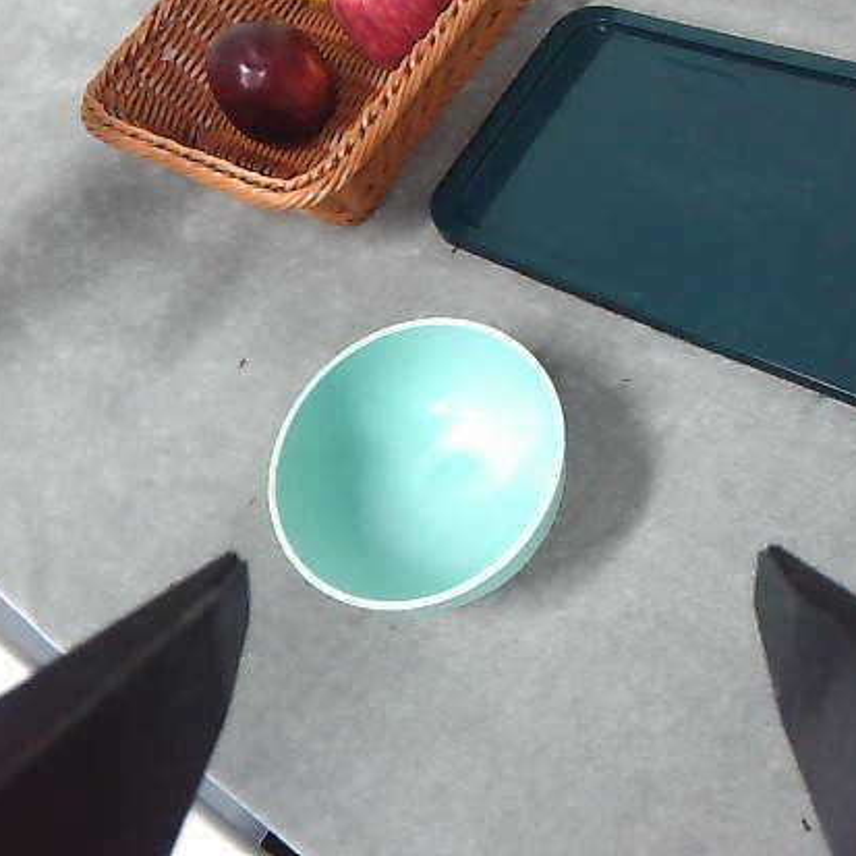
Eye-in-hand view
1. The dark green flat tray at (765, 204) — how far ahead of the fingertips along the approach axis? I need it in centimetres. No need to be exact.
32 cm from the fingertips.
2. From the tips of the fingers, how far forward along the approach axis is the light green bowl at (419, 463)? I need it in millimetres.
Roughly 267 mm.
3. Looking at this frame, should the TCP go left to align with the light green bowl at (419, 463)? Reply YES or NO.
YES.
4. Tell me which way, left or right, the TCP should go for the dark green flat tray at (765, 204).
Right, that's it.
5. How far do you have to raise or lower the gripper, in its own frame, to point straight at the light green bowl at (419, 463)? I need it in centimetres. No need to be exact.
Shift 12 cm down.
